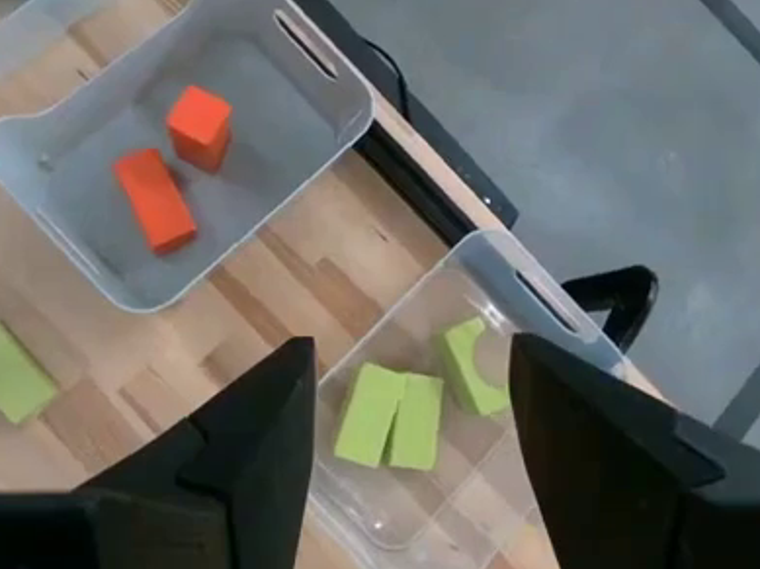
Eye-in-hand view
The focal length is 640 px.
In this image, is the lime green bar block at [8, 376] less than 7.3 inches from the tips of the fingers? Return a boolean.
false
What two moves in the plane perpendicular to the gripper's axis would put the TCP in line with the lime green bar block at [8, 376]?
left by 9.0 inches and down by 6.0 inches
